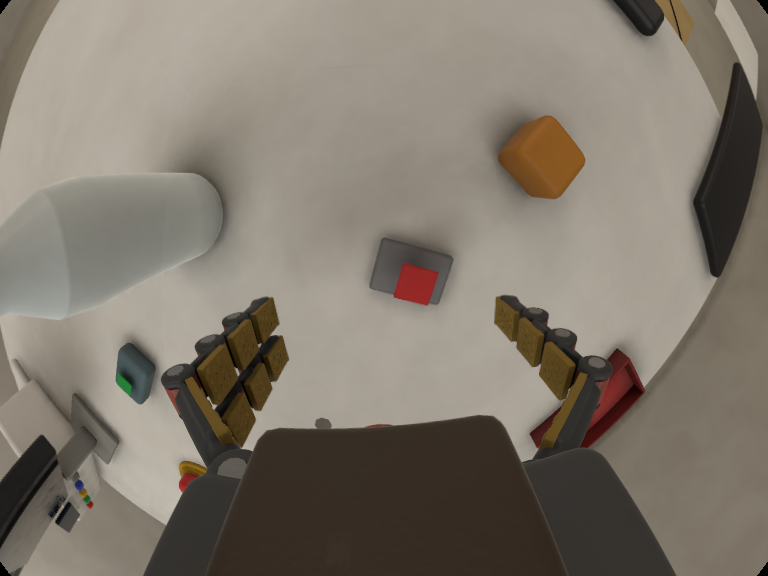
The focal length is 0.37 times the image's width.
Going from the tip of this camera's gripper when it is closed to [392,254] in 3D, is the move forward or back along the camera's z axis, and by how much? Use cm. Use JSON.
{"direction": "forward", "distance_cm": 5.0}

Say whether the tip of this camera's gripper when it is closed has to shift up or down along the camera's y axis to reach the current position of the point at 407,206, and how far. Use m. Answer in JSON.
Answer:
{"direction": "up", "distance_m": 0.083}

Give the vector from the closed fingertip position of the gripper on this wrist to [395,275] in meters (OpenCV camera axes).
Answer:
(0.007, -0.029, 0.056)

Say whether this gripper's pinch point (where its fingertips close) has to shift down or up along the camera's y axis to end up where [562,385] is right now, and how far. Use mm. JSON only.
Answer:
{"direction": "down", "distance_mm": 19}

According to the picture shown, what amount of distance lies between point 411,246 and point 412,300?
4.4cm

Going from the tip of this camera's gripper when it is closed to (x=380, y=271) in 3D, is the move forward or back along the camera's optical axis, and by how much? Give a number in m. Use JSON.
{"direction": "forward", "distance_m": 0.054}

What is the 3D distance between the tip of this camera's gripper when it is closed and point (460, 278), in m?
0.10

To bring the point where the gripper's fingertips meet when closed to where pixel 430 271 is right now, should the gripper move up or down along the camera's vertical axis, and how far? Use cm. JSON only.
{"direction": "up", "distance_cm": 3.1}

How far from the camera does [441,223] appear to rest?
22.0 cm

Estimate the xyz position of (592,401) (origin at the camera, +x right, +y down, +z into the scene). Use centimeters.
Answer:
(7.2, 3.9, 7.4)

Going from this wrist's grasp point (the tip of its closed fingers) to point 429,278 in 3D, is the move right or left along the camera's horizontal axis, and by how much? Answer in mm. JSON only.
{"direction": "right", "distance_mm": 29}

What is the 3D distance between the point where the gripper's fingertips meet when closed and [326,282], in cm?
8.7

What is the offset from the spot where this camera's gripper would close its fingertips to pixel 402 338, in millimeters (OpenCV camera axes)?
(15, 26, 86)

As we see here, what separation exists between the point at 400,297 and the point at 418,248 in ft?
0.14

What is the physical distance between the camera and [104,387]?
289mm

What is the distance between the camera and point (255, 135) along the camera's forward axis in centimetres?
19.2

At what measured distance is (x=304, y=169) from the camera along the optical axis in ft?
0.67

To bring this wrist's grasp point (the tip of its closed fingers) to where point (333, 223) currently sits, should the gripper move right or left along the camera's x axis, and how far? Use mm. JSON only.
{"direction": "left", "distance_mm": 42}

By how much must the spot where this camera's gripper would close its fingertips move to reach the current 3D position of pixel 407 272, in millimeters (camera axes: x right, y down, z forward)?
(14, -30, 25)

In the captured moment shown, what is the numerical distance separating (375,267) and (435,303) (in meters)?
0.06
